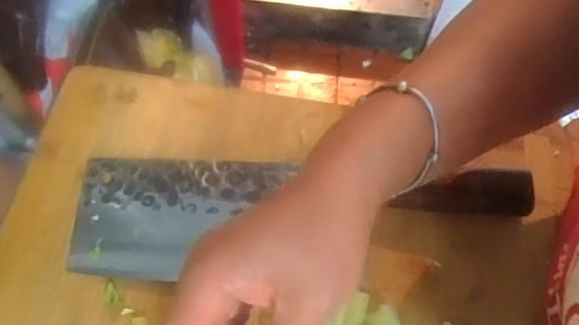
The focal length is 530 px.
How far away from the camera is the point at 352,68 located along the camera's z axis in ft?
4.74

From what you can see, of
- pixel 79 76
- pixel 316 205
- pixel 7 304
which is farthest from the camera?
pixel 79 76

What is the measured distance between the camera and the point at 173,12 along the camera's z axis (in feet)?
2.64

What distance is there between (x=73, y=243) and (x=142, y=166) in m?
0.07

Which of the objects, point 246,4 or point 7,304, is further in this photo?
point 246,4

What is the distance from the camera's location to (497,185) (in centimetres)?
36.3

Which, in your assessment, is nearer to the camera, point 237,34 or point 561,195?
point 561,195

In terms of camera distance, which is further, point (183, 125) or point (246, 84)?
point (246, 84)

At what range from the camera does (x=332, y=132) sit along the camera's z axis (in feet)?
0.85

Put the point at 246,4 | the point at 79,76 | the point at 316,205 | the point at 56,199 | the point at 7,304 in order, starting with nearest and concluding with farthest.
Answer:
the point at 316,205 → the point at 7,304 → the point at 56,199 → the point at 79,76 → the point at 246,4

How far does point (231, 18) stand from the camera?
1.35 metres

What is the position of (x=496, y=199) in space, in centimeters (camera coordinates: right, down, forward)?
(14.2, 2.5, 36.2)

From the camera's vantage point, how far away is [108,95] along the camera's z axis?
0.41 meters

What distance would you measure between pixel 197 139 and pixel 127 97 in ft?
0.22

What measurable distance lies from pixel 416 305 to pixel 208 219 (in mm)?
150

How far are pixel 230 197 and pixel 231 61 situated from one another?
3.508 feet

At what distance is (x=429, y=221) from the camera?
1.209 feet

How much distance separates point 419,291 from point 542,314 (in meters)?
0.08

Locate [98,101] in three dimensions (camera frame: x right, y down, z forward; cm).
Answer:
(-14.7, -4.7, 40.5)

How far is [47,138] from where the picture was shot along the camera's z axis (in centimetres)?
39.3

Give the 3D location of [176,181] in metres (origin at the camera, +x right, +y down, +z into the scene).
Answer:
(-0.080, 0.013, 0.372)

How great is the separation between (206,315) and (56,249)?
0.589 feet

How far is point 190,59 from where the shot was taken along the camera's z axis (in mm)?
810
